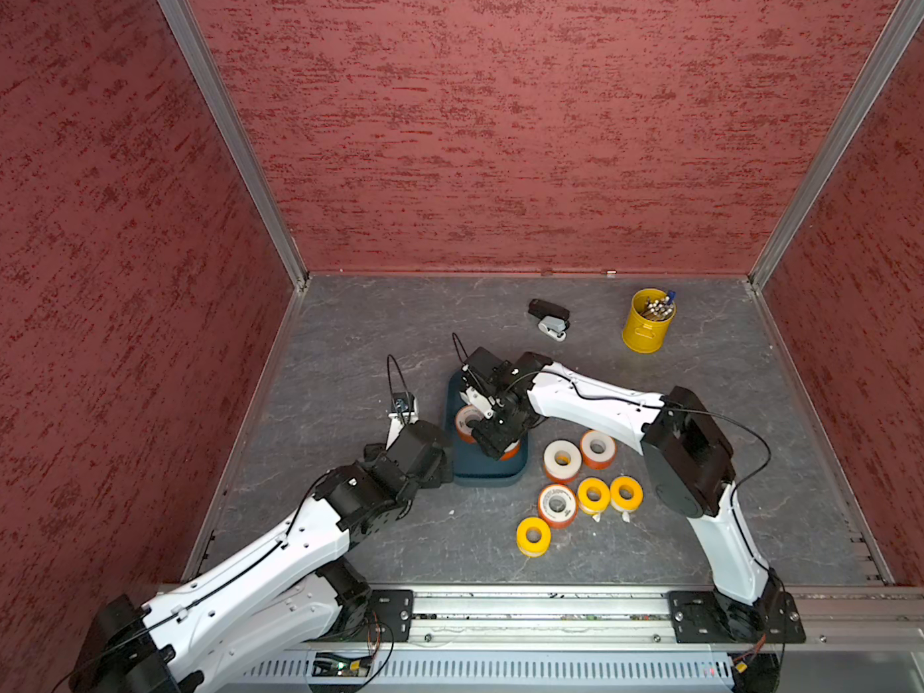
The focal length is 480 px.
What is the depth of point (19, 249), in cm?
55.1
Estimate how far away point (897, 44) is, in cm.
81.7
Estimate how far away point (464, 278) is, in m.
1.237
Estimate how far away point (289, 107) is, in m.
0.927
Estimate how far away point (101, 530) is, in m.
0.666
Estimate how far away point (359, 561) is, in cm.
80.5
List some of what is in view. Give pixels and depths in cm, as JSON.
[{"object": "black white stapler", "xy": [553, 322], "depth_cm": 109.8}, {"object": "yellow pen cup", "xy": [652, 311], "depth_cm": 94.4}]
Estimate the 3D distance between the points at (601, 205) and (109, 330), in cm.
92.5
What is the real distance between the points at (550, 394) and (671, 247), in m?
0.726
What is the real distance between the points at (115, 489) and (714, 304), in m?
1.211
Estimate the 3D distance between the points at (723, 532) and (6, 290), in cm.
86.9
